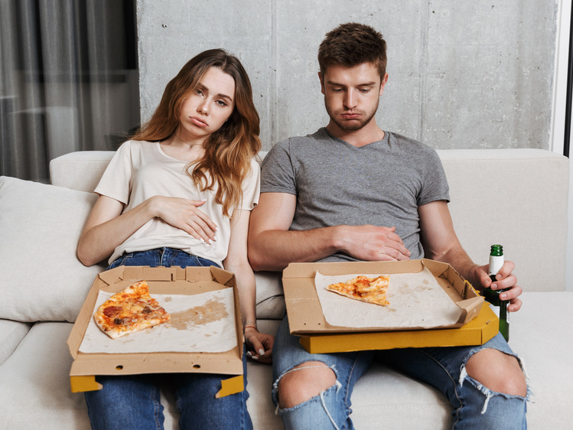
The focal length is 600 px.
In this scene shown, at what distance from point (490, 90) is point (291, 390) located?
1.85 meters

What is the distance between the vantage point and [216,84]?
179cm

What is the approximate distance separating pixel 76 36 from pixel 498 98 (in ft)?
6.19

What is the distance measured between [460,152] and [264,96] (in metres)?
0.94

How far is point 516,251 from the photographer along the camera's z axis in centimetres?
197

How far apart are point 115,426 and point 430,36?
6.75 ft

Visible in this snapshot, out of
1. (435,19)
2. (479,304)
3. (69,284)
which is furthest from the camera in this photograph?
(435,19)

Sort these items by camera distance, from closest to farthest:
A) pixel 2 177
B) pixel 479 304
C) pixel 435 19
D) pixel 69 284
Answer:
pixel 479 304, pixel 69 284, pixel 2 177, pixel 435 19

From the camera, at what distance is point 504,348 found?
138cm

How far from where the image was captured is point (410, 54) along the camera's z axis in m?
2.59

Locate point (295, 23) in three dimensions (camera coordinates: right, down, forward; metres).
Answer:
(0.04, -0.82, 2.56)

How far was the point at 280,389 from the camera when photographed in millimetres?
1316

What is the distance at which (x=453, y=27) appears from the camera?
101 inches

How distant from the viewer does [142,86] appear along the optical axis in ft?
8.52

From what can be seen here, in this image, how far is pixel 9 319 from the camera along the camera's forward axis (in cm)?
175

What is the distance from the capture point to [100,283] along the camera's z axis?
147 cm

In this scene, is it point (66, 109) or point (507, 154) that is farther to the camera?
point (66, 109)

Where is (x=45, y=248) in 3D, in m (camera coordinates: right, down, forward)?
(-0.71, 0.10, 1.77)

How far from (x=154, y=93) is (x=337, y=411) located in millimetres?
1764

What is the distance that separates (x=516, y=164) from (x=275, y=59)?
1136 millimetres

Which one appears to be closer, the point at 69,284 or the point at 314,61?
the point at 69,284

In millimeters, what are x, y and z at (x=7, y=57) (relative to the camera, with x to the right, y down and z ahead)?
(-1248, -706, 2697)

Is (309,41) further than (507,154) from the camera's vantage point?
Yes
